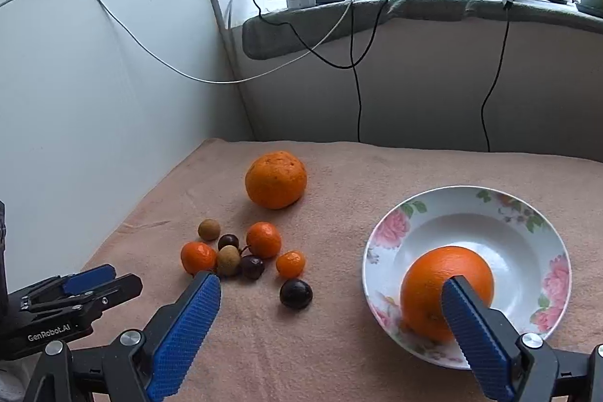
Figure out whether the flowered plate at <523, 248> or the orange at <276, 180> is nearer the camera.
the flowered plate
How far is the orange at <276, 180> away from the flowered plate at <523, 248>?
roughly 259 millimetres
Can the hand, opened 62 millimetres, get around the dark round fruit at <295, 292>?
yes
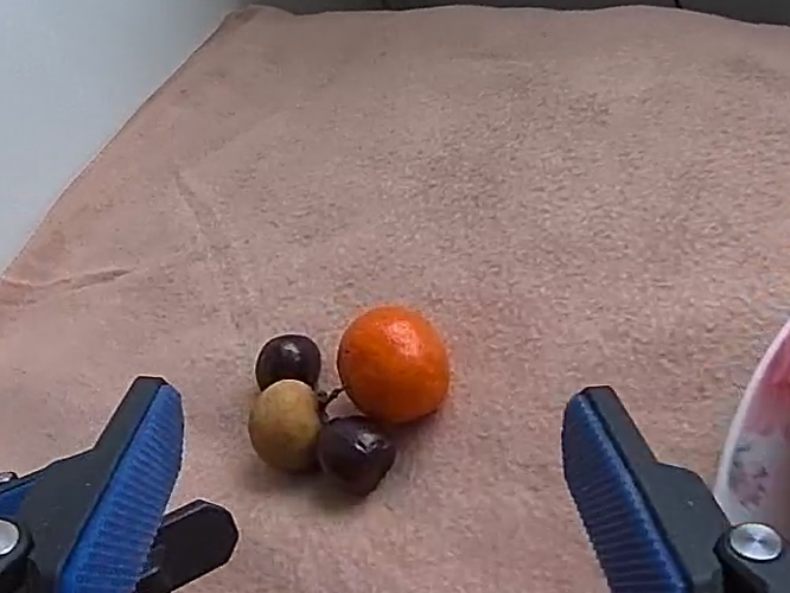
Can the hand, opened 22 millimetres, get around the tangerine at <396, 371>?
no
